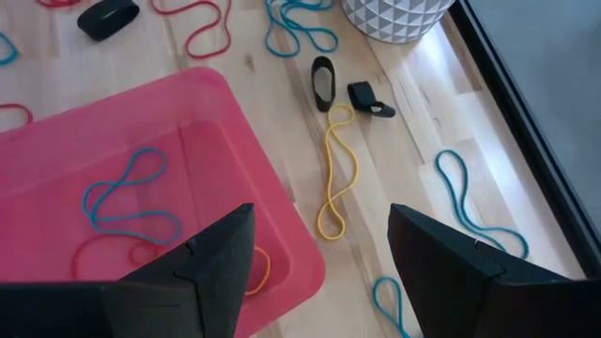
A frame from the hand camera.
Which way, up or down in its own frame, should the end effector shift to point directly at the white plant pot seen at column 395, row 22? up
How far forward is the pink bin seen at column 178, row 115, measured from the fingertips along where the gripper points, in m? about 0.183 m
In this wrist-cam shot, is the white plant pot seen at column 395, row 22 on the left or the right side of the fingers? right
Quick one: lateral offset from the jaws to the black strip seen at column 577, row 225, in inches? right by 11.0 in
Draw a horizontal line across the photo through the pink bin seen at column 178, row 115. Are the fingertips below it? yep
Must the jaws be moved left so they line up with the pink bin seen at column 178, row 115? yep
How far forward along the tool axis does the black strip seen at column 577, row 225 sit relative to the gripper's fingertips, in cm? about 17.8 cm
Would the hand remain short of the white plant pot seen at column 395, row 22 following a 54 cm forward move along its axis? nope
